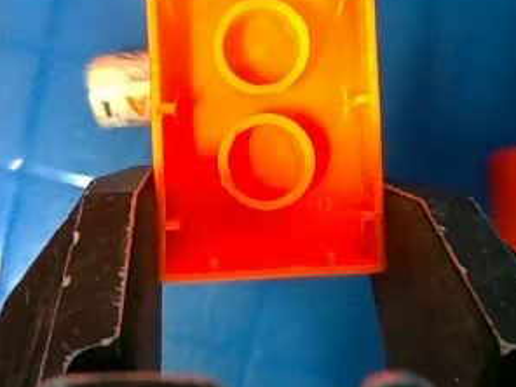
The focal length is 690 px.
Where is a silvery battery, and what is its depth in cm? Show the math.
Position in the image: (119, 79)
Endpoints: (117, 54), (117, 126)
Span in pixels = 126 − 54 = 72 px
Real span ≈ 1.1 cm
Distance from the camera = focal length × real span / span in pixels = 690 × 1.1 / 72 = 10.5 cm
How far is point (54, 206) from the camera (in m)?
0.13
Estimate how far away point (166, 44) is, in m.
0.10
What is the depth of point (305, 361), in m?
0.11
